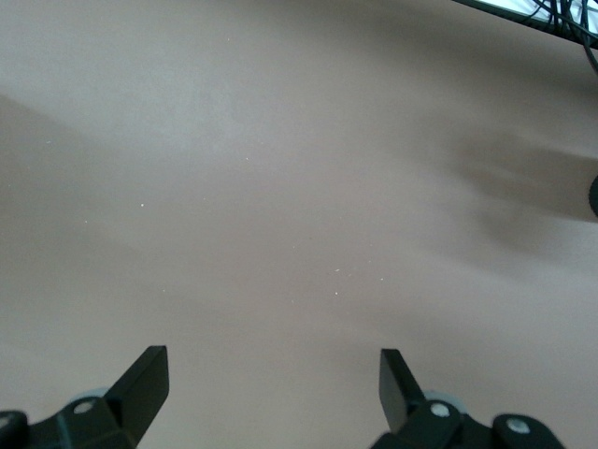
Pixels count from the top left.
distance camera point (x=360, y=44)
56.3 centimetres
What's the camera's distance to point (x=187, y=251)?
60.5 centimetres
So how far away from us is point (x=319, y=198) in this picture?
58.5 centimetres
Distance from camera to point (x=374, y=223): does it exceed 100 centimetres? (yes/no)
No
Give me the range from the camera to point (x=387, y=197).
57.9 centimetres
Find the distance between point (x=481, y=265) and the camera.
57.9 centimetres
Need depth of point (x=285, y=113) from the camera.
57.8 centimetres
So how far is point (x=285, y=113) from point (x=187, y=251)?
27.8 centimetres
